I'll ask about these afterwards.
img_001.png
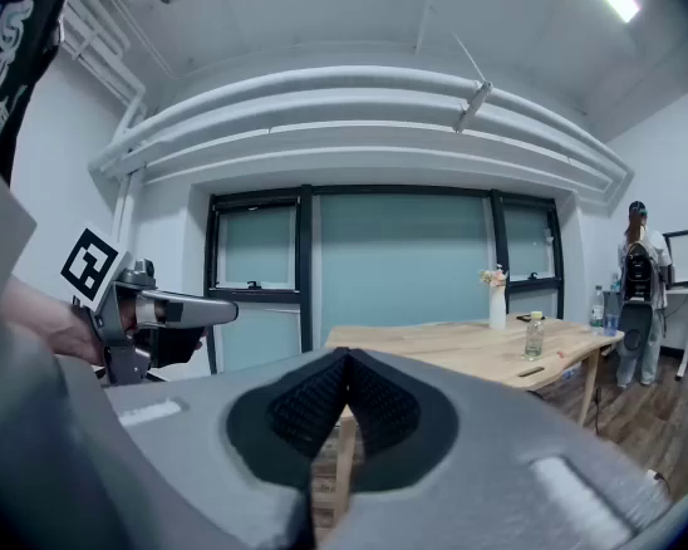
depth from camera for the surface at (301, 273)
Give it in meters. 1.38 meters
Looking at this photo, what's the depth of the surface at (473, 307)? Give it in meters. 1.43 meters
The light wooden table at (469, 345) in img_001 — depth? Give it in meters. 0.73 meters
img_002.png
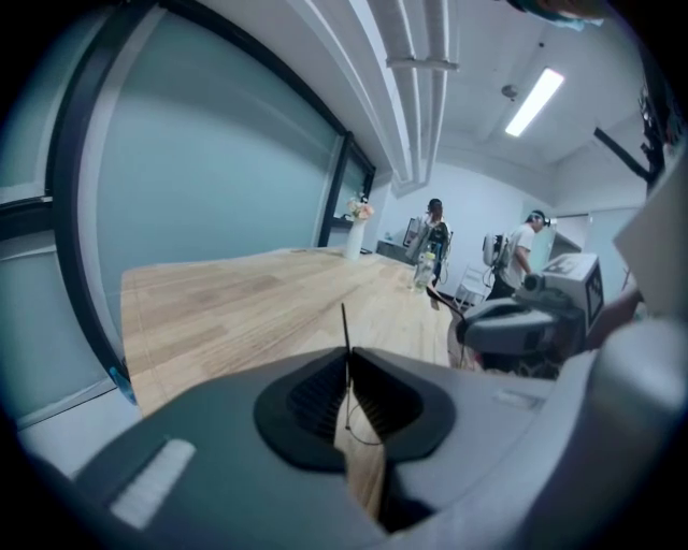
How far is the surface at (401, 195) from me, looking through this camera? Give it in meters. 2.84 meters
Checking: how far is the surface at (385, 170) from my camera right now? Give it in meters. 1.99 meters
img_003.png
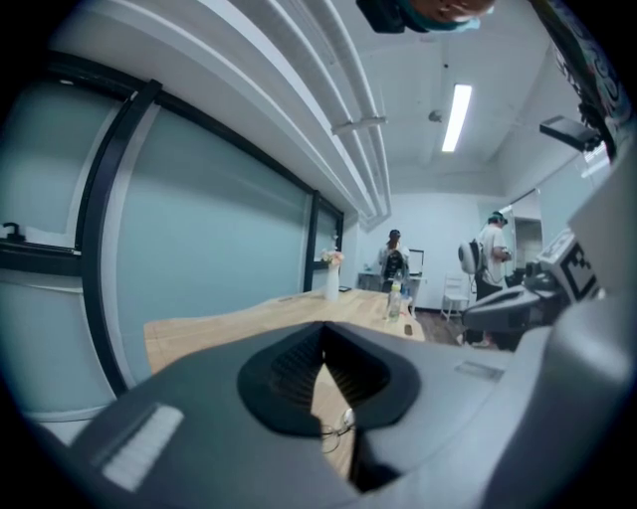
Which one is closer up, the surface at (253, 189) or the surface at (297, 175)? The surface at (253, 189)
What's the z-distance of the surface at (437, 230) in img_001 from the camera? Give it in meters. 1.43 meters
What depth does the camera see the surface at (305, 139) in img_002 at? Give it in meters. 0.89 meters
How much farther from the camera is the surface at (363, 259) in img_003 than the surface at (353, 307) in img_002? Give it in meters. 2.77 meters
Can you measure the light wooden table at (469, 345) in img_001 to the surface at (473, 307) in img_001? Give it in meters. 0.89 meters
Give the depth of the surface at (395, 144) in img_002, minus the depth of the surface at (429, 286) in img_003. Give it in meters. -1.09 meters
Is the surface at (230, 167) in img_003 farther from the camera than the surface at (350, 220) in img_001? No
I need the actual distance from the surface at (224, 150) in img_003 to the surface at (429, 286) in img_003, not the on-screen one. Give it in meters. 3.54 meters
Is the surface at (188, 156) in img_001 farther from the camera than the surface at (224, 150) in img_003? Yes
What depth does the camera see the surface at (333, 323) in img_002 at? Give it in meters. 0.27 meters
